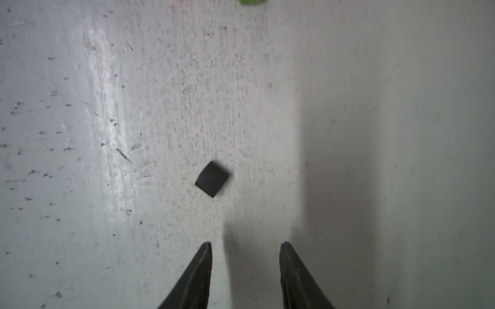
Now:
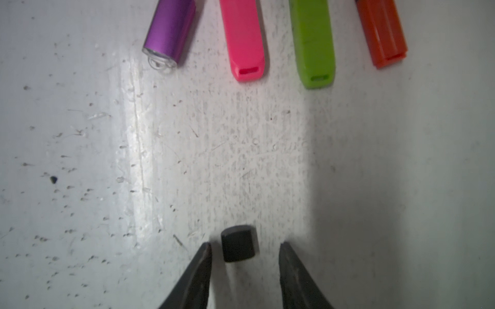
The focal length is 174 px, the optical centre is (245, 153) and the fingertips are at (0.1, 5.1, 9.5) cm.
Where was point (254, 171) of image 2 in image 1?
[194, 86]
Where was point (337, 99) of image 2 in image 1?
[272, 17]
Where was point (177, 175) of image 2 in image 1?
[114, 89]
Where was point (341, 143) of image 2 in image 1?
[277, 61]
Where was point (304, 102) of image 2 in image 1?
[240, 19]
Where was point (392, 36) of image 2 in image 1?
out of view
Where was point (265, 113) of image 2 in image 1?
[202, 28]
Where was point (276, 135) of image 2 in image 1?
[213, 50]
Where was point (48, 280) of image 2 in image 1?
out of view
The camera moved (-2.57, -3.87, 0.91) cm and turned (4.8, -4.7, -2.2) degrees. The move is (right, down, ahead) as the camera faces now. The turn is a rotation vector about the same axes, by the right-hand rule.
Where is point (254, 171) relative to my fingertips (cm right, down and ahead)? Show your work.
Same point in image 1: (194, 86)
Lens distortion: small, but non-square pixels can throw off triangulation
Depth by eye ≈ 9.9 cm
Right of the camera = (x - centre x) · depth / focal length = (254 - 245) · 9.9 / 174 = 0.5 cm
Down from the camera = (y - centre y) · depth / focal length = (171 - 153) · 9.9 / 174 = 1.0 cm
From the fingertips = (right, down, depth) - fingertips = (0.5, 1.0, 9.9) - (0.1, 5.1, 9.5) = (0.4, -4.1, 0.4) cm
Between the fingers? no
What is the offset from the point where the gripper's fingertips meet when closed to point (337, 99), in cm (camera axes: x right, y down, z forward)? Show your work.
Same point in image 1: (272, 17)
Lens distortion: small, but non-square pixels can throw off triangulation
Depth by eye ≈ 10.2 cm
Right of the camera ≈ 5.4 cm
Down from the camera ≈ -2.9 cm
From the fingertips = (right, down, depth) - fingertips = (5.4, -2.9, 10.2) - (0.1, 5.1, 9.5) = (5.3, -8.0, 0.7) cm
Between the fingers? no
